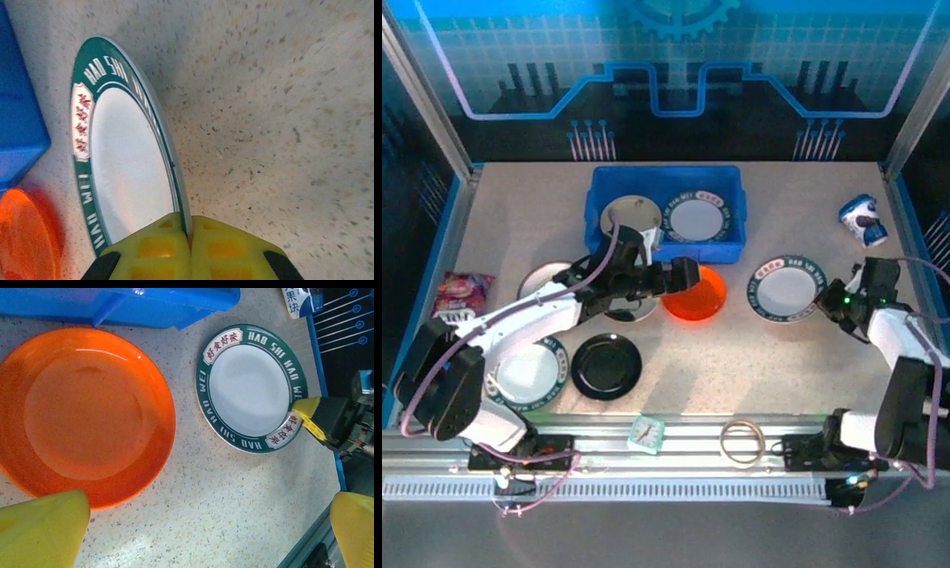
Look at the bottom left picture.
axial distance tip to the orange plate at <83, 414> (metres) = 0.120
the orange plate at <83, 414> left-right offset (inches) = left by 4.2
